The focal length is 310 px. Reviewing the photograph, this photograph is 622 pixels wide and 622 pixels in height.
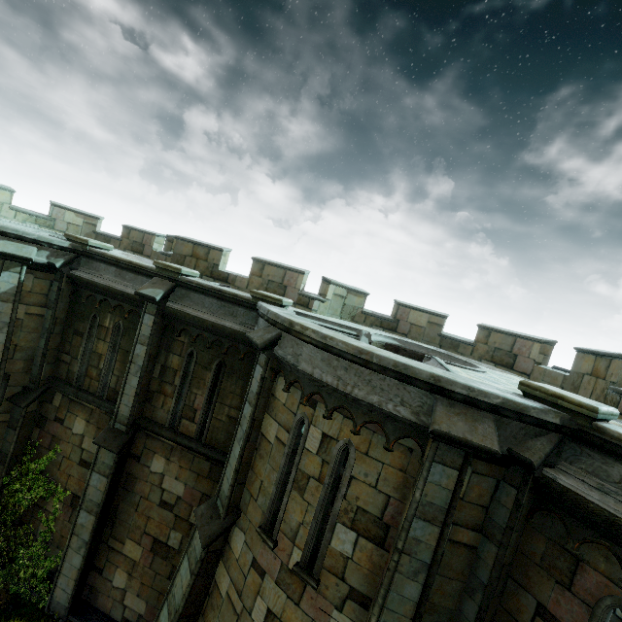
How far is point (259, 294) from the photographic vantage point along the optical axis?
8344mm

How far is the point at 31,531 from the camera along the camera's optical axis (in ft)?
32.6

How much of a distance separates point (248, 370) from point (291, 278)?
4.64m

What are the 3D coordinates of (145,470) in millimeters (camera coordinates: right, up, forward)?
(-4978, -4803, 9344)

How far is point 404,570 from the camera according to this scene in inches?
185

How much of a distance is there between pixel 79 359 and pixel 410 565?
10.8m

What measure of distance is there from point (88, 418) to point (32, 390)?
2048 millimetres

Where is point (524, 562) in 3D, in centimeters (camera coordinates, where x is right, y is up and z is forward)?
(322, -379, 470)

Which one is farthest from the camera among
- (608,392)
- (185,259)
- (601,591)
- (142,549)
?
(185,259)

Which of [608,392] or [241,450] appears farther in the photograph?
[608,392]

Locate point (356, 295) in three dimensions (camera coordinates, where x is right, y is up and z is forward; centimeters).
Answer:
(194, 65, 1333)

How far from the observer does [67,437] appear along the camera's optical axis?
10.0 meters

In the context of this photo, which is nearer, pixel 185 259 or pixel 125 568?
pixel 125 568

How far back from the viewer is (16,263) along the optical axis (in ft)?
29.6

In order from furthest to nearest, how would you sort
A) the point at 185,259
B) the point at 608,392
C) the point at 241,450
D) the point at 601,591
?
1. the point at 185,259
2. the point at 608,392
3. the point at 241,450
4. the point at 601,591

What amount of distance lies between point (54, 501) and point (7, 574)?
93.2 inches

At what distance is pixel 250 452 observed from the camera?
22.6ft

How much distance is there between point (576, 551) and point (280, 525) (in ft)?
15.2

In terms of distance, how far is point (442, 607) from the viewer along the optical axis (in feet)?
16.1

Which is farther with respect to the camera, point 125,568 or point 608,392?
point 125,568

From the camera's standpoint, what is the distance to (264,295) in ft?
27.2

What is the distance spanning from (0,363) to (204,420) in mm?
6343

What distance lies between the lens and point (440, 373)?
4.70 m
